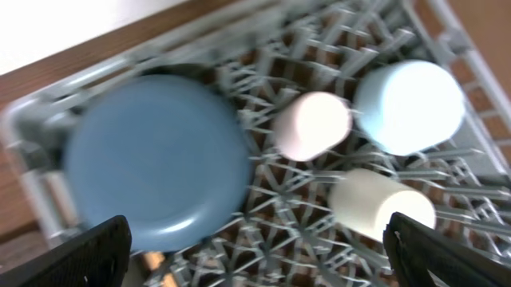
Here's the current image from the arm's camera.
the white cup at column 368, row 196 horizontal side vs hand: Right
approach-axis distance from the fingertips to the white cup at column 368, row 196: 143 mm
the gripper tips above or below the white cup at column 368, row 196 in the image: Below
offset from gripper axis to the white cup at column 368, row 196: Right: 115 mm / down: 87 mm
